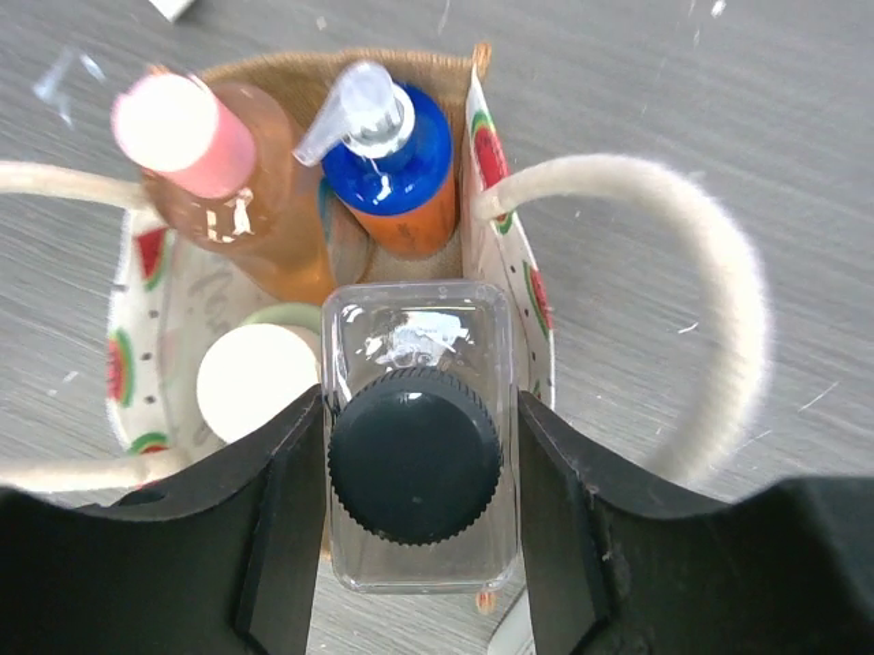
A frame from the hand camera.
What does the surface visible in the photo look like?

It is a grey surface with a wood-grain appearance and scattered light marks.

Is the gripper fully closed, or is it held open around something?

Held open around an object

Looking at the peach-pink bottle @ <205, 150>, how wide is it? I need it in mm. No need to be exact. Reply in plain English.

A grasp on the peach-pink bottle @ <205, 150> requires a jaw opening of about 57 mm.

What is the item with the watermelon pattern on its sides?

It is an open bag with thick, pale rope-like handles.

